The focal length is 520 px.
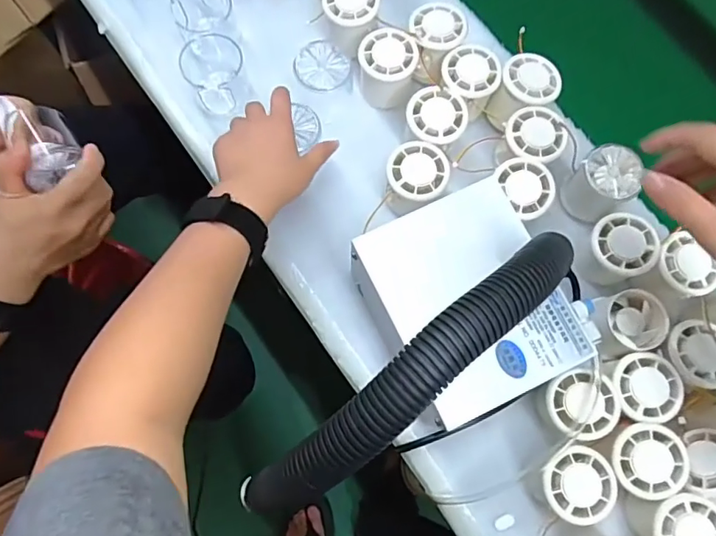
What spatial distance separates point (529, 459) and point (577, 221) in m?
0.226

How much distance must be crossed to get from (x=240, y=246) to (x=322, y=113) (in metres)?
0.228

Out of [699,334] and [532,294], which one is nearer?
[532,294]

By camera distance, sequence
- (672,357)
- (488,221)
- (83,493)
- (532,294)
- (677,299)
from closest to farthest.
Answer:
1. (83,493)
2. (532,294)
3. (488,221)
4. (672,357)
5. (677,299)

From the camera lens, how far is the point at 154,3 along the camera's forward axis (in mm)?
569

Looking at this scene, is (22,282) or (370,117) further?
(370,117)

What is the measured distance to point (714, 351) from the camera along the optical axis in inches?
16.95

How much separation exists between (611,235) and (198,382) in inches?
14.25

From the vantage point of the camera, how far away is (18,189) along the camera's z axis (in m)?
0.424

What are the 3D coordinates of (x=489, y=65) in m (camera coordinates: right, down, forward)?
(0.125, -0.192, 0.496)

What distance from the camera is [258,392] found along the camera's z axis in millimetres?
1181

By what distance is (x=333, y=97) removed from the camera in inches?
20.88

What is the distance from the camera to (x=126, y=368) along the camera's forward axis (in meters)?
0.272

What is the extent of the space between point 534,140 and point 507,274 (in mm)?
246

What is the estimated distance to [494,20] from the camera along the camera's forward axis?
69.8 cm

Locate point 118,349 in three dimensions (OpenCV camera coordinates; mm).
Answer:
(-128, 44, 280)

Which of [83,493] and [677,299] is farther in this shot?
[677,299]

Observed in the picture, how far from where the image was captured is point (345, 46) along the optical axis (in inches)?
20.76

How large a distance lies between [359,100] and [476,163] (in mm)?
136

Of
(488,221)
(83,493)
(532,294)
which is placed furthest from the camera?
(488,221)

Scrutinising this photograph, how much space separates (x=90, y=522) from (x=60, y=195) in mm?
316

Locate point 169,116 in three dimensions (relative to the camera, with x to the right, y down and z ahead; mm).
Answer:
(-195, -157, 543)

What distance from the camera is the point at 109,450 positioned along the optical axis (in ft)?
0.751
